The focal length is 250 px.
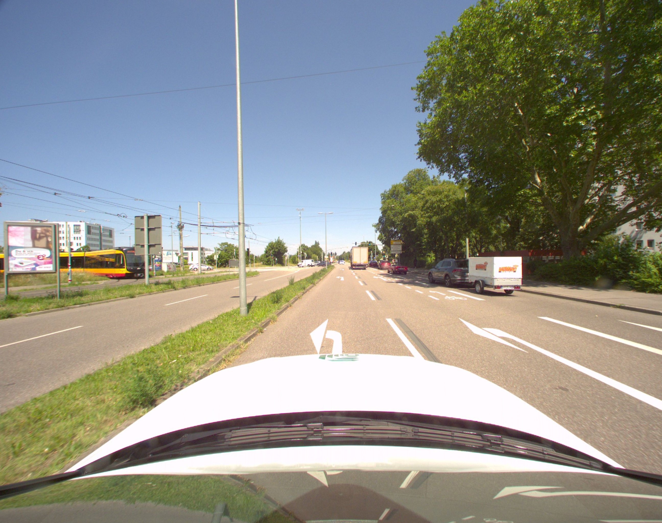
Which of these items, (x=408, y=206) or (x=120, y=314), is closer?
(x=120, y=314)

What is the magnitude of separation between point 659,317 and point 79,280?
3540 cm

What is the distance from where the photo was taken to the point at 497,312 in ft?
23.6

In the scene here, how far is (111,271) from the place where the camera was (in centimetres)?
2671

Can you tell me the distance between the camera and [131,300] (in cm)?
1136

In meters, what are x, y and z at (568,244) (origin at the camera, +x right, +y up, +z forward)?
(15.44, 1.05, 16.42)

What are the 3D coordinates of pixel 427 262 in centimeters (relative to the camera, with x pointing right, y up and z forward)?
(1497, -41, 4030)

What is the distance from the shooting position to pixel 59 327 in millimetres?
6480

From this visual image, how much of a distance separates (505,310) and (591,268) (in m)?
9.28

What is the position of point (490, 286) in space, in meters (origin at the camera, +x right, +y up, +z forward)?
(7.02, -1.20, 11.22)

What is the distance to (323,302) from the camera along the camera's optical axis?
905 centimetres

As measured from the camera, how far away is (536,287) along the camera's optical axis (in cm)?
1227

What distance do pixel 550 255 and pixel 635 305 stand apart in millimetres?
16233

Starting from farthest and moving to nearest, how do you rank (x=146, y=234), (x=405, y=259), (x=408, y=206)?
(x=405, y=259)
(x=408, y=206)
(x=146, y=234)

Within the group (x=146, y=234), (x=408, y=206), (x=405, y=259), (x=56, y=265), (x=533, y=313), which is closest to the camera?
(x=533, y=313)

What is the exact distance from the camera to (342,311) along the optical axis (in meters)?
7.33

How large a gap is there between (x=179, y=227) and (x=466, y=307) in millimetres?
44418

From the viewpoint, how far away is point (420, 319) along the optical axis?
639 centimetres

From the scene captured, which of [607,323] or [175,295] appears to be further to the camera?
[175,295]

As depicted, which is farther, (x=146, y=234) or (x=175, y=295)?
(x=146, y=234)

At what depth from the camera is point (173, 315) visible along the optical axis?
7.50 metres

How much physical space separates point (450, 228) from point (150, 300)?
30.3 meters

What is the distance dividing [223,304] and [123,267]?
24113 millimetres
